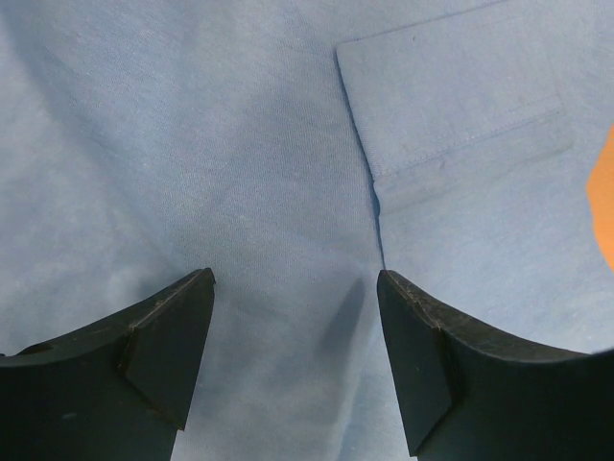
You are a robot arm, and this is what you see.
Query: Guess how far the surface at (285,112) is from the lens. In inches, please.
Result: Roughly 6.0 in.
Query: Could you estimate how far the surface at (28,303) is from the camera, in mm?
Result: Roughly 132 mm.
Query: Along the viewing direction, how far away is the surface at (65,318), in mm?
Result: Roughly 138 mm.
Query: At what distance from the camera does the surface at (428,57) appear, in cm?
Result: Roughly 16.8 cm.
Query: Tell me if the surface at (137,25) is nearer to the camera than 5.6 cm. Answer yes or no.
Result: No.
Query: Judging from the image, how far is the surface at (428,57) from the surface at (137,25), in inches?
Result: Roughly 4.7 in.
